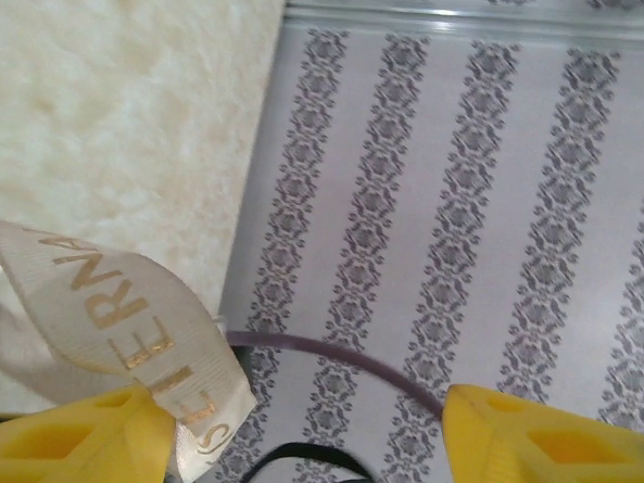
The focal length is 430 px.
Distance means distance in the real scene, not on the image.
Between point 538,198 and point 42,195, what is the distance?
24.49 inches

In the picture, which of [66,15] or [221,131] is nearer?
[66,15]

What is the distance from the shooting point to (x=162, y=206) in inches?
19.07

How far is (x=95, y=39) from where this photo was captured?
0.35 metres

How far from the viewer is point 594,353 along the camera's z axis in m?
0.61

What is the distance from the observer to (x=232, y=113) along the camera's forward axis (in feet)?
1.99

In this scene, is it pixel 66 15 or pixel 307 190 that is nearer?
pixel 66 15

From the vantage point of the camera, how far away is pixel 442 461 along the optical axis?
63.9 centimetres

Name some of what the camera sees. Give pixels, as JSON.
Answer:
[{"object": "purple cable", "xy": [335, 354]}, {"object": "lettered ribbon", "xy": [108, 310]}]

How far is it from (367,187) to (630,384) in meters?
0.46

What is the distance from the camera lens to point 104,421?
0.229 feet

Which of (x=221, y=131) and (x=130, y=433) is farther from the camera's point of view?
(x=221, y=131)

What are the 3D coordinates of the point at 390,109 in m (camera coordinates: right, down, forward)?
(0.110, -0.214, 0.696)

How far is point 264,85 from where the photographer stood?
687 millimetres

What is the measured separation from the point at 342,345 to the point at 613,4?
24.18 inches

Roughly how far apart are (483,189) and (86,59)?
54.4cm

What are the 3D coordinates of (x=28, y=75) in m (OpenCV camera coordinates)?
(-0.211, -0.120, 0.298)

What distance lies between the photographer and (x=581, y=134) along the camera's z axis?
2.070ft
